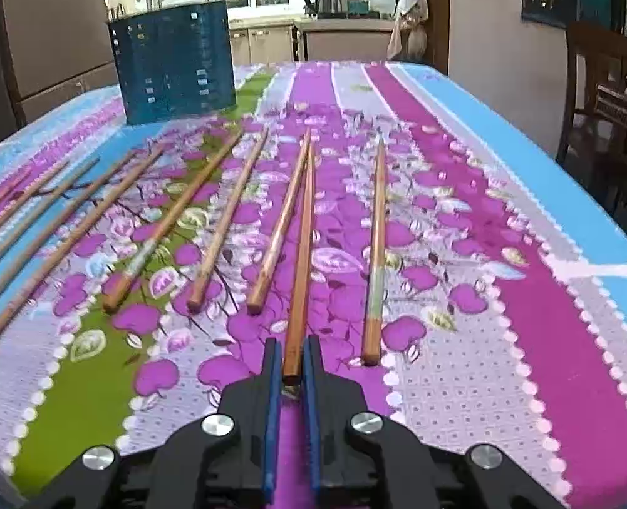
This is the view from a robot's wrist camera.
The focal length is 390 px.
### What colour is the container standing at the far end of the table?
Dark blue

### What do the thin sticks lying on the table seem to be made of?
Wood

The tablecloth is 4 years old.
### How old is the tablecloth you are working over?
The tablecloth is 4 years old.

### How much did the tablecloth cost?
I can't tell what the tablecloth cost from the photo.

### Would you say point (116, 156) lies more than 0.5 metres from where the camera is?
No.

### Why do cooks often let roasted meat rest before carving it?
Resting helps the meat hold on to its juices when it is cut.

